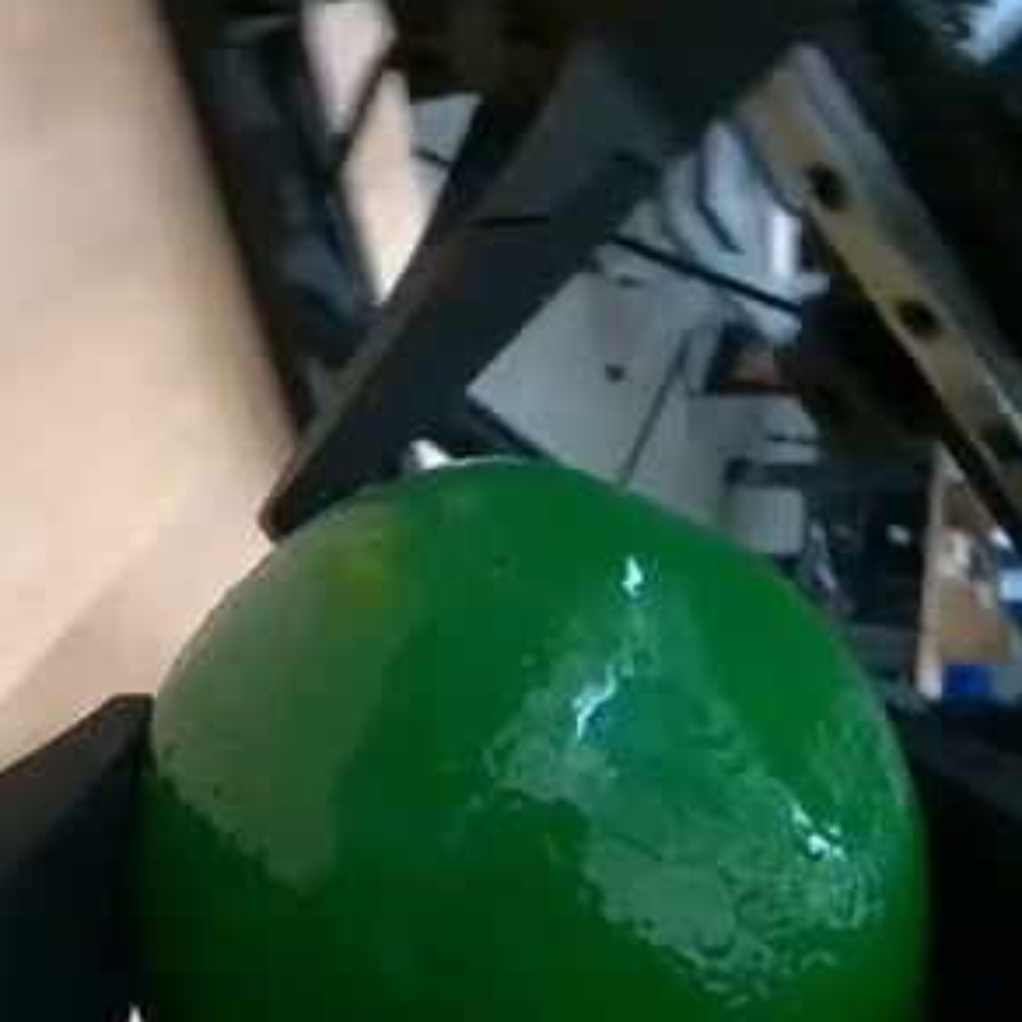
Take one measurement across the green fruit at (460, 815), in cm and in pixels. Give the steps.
Actual span ≈ 5.6 cm
Edges: (141, 815), (915, 815)
Span in pixels = 915 - 141 = 774 px
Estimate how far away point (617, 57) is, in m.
0.113
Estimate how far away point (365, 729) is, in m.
0.075
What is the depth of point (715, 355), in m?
4.617
